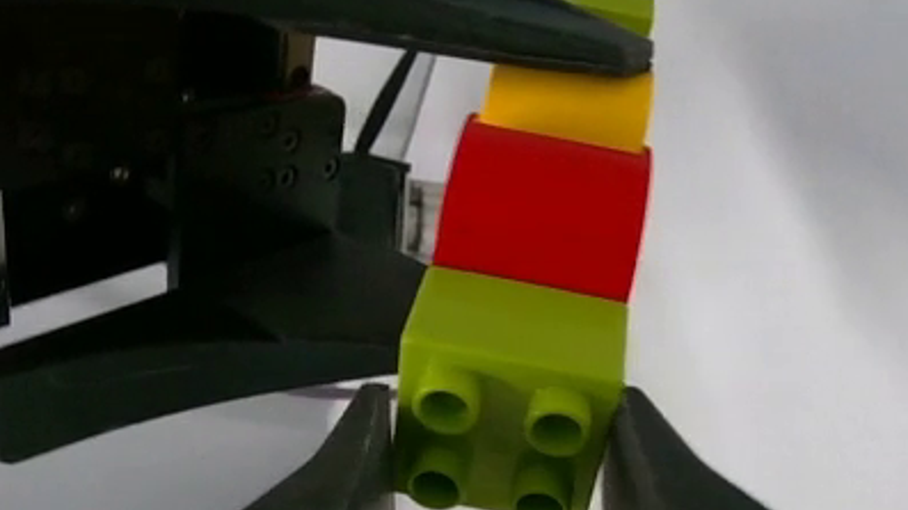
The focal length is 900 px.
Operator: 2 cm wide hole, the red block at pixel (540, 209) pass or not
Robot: No.
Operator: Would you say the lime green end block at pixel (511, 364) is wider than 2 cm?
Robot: Yes.
